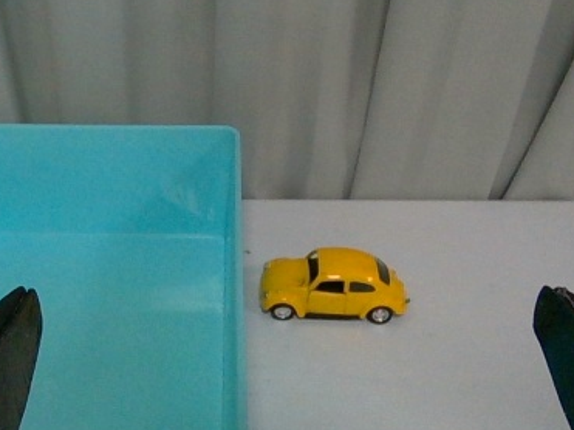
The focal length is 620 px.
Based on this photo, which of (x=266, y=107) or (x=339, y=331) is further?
(x=266, y=107)

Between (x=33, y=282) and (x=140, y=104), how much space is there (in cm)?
16.6

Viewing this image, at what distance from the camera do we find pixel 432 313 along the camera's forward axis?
0.474 meters

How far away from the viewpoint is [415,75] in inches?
19.58

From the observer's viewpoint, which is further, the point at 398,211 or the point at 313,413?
the point at 398,211

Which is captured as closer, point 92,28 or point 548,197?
point 92,28

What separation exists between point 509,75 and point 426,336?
221 mm

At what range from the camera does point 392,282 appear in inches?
17.79

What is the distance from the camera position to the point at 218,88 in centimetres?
49.4

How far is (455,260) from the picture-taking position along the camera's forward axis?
527mm

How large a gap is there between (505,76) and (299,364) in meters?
0.283

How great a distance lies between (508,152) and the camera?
0.576 meters

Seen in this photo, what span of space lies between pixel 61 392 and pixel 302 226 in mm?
246

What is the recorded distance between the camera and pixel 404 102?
1.689 ft

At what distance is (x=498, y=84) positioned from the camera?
0.513 metres

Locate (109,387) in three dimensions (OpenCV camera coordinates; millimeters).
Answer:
(-112, 108, 387)

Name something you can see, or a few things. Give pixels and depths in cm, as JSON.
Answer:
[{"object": "toy", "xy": [333, 283], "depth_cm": 43.9}]

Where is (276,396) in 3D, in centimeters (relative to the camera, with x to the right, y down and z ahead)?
(-0.8, 11.4, 40.0)
